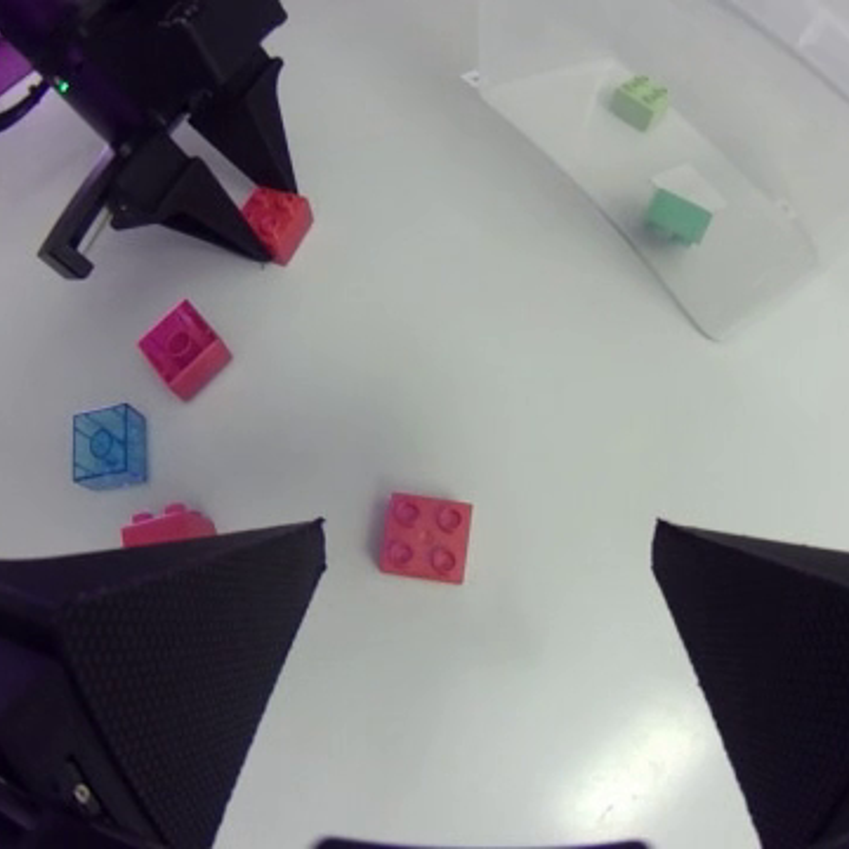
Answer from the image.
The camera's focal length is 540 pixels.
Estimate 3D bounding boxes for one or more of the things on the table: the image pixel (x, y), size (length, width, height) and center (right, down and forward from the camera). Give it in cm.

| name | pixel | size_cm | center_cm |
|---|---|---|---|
| blue translucent toy brick | [109, 446] | [3.4, 3.3, 2.3] | [-14.2, 1.4, 21.7] |
| pink toy brick | [185, 352] | [3.8, 3.2, 2.3] | [-11.2, -3.1, 23.2] |

